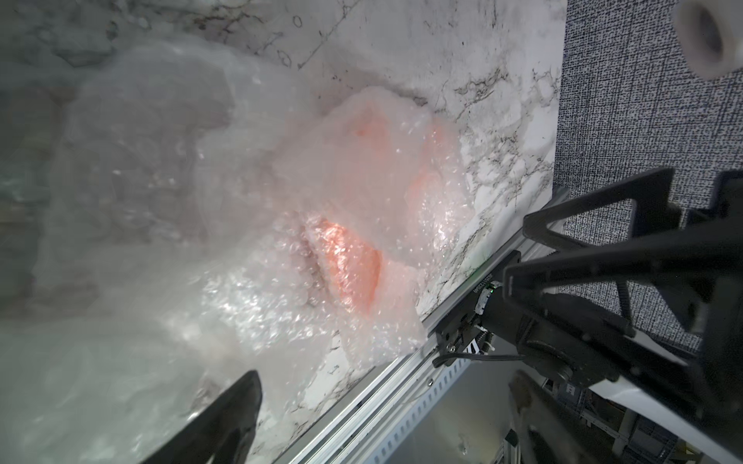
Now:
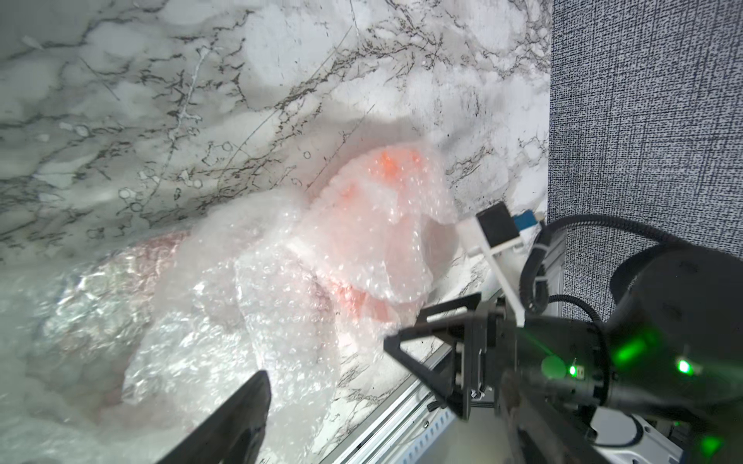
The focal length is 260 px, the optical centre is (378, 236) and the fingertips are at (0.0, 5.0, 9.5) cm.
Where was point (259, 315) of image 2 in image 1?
[229, 227]
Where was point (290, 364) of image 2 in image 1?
[272, 297]
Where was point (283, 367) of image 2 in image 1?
[261, 299]
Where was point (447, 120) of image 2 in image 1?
[462, 22]
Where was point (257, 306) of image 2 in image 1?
[226, 215]
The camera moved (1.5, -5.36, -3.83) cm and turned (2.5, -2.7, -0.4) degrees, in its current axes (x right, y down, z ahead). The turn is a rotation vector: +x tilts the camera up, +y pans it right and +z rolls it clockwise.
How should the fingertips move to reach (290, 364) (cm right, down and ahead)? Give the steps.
Match in image 1: (272, 297)
Lens distortion: small, but non-square pixels can throw off triangulation
Estimated depth ≈ 17.6 cm
Right of the camera ≈ -6.0 cm
Down from the camera ≈ 8.1 cm
From the fingertips = (right, down, depth) - fingertips = (-6.0, 8.1, 17.6) - (0.0, 5.0, 9.5) = (-6.0, 3.1, 8.1) cm
Between the fingers? no
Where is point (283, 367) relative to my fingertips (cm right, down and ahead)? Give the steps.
Match in image 1: (261, 299)
Lens distortion: small, but non-square pixels can throw off triangulation
Estimated depth ≈ 17.3 cm
Right of the camera ≈ -6.4 cm
Down from the camera ≈ 8.2 cm
From the fingertips = (right, down, depth) - fingertips = (-6.4, 8.2, 17.3) - (0.0, 5.0, 9.5) = (-6.4, 3.2, 7.8) cm
Between the fingers? no
